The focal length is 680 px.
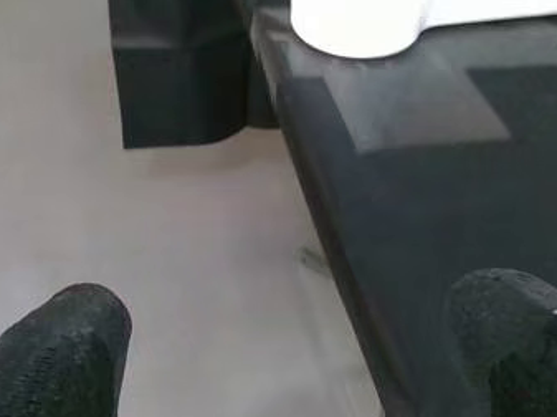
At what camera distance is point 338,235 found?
0.229 metres

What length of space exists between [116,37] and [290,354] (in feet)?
1.626

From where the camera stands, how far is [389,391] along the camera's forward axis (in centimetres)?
19.2

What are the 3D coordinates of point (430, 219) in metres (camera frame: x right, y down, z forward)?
(0.052, 0.004, 0.236)

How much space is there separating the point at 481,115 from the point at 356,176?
66 mm

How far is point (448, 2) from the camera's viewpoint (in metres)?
0.306

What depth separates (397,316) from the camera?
8.06 inches

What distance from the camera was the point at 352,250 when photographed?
0.223 m

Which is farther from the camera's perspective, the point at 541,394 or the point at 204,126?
the point at 204,126

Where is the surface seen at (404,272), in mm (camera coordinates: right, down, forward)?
(40, 21, 218)

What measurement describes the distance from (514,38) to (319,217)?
5.59 inches

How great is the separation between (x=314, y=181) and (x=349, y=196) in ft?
0.051

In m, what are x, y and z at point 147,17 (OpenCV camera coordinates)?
(-0.159, -0.231, 0.810)

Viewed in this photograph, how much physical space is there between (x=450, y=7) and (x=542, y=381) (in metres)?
0.260

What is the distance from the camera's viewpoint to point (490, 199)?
0.245 m

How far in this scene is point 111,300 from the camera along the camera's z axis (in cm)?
9.7

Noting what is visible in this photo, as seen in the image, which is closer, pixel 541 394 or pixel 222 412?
pixel 541 394

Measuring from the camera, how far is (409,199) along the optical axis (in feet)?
0.794

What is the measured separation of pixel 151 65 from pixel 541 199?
682 mm

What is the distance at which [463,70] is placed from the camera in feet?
0.967
